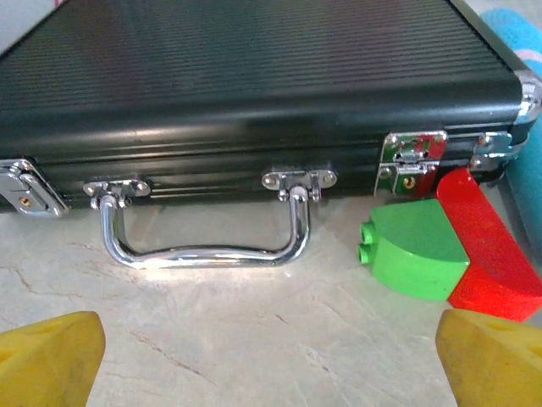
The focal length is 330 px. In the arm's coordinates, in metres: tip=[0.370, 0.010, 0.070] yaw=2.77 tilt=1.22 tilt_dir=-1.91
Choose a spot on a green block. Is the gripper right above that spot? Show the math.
Green block: pixel (416, 249)
Spot straight below the gripper: (279, 385)
Error right in the picture ~ 0.055 m
Error up in the picture ~ 0.037 m
Picture right, in the arm's axes = (cos(yaw), sin(yaw)) = (cos(2.77), sin(2.77)) = (-0.932, 0.363)
Picture up, in the arm's axes = (-sin(yaw), cos(yaw)) = (-0.363, -0.932)
Move = error right * picture right + error up * picture up = 0.055 * (-0.932, 0.363) + 0.037 * (-0.363, -0.932) = (-0.065, -0.015) m
New position = tip + move = (0.370, 0.010) + (-0.065, -0.015) = (0.305, -0.005) m
Length of the move = sqrt((-0.065)**2 + (-0.015)**2) = 0.067 m
Lined up (within 0.02 m)? 0.067 >= 0.02, so no
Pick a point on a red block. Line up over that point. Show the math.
Red block: pixel (490, 255)
Spot straight below the gripper: (279, 385)
Error right in the picture ~ 0.080 m
Error up in the picture ~ 0.031 m
Picture right, in the arm's axes = (cos(yaw), sin(yaw)) = (cos(2.77), sin(2.77)) = (-0.932, 0.363)
Picture up, in the arm's axes = (-sin(yaw), cos(yaw)) = (-0.363, -0.932)
Move = error right * picture right + error up * picture up = 0.080 * (-0.932, 0.363) + 0.031 * (-0.363, -0.932) = (-0.086, 0.000) m
New position = tip + move = (0.370, 0.010) + (-0.086, 0.000) = (0.284, 0.010) m
Length of the move = sqrt((-0.086)**2 + 0.000**2) = 0.086 m
Lined up to begin with (within 0.02 m)? 0.086 >= 0.02, so no
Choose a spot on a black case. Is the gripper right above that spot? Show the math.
Black case: pixel (254, 85)
Spot straight below the gripper: (279, 385)
Error right in the picture ~ -0.004 m
Error up in the picture ~ 0.108 m
Picture right, in the arm's axes = (cos(yaw), sin(yaw)) = (cos(2.77), sin(2.77)) = (-0.932, 0.363)
Picture up, in the arm's axes = (-sin(yaw), cos(yaw)) = (-0.363, -0.932)
Move = error right * picture right + error up * picture up = -0.004 * (-0.932, 0.363) + 0.108 * (-0.363, -0.932) = (-0.035, -0.102) m
New position = tip + move = (0.370, 0.010) + (-0.035, -0.102) = (0.335, -0.092) m
Length of the move = sqrt((-0.035)**2 + (-0.102)**2) = 0.108 m
Lined up (within 0.02 m)? 0.108 >= 0.02, so no
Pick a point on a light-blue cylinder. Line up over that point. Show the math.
Light-blue cylinder: pixel (521, 29)
Spot straight below the gripper: (279, 385)
Error right in the picture ~ 0.160 m
Error up in the picture ~ 0.182 m
Picture right, in the arm's axes = (cos(yaw), sin(yaw)) = (cos(2.77), sin(2.77)) = (-0.932, 0.363)
Picture up, in the arm's axes = (-sin(yaw), cos(yaw)) = (-0.363, -0.932)
Move = error right * picture right + error up * picture up = 0.160 * (-0.932, 0.363) + 0.182 * (-0.363, -0.932) = (-0.215, -0.112) m
New position = tip + move = (0.370, 0.010) + (-0.215, -0.112) = (0.155, -0.102) m
Length of the move = sqrt((-0.215)**2 + (-0.112)**2) = 0.242 m
Lined up to begin with (within 0.02 m)? 0.242 >= 0.02, so no
